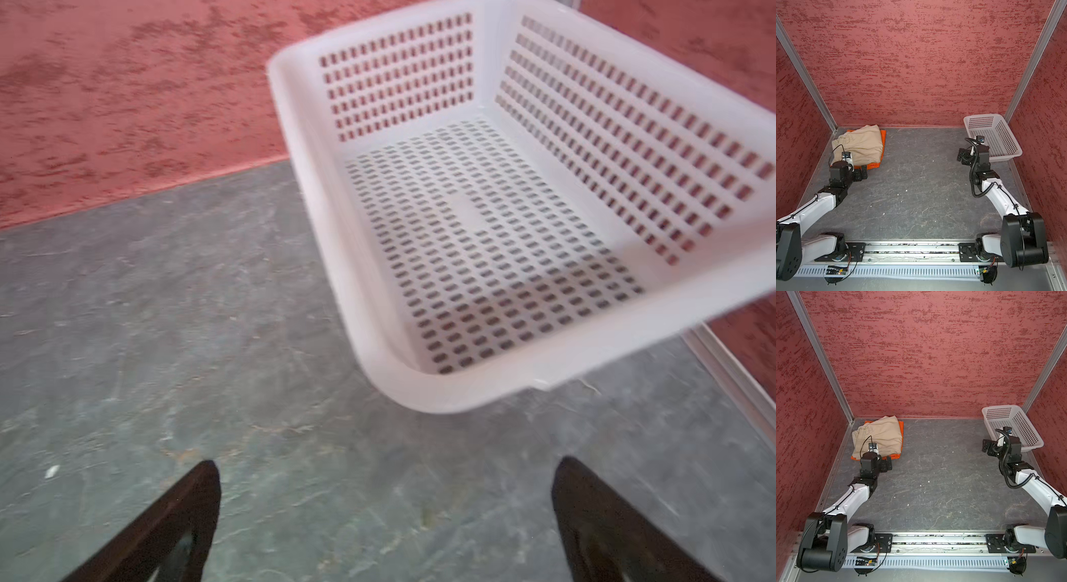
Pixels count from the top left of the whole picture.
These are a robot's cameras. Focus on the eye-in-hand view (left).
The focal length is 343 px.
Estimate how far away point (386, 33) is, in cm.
34.0
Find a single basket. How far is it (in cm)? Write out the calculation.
Position in the image: (317, 210)
Edges: (318, 249), (762, 108)
Span in pixels = sqrt((762 - 318)**2 + (249 - 108)**2) = 466 px
Physical span ~ 26.7 cm
Distance = focal length * physical span / span in pixels = 343 * 26.7 / 466 = 19.7 cm
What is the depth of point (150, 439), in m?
0.242
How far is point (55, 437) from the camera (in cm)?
25.1
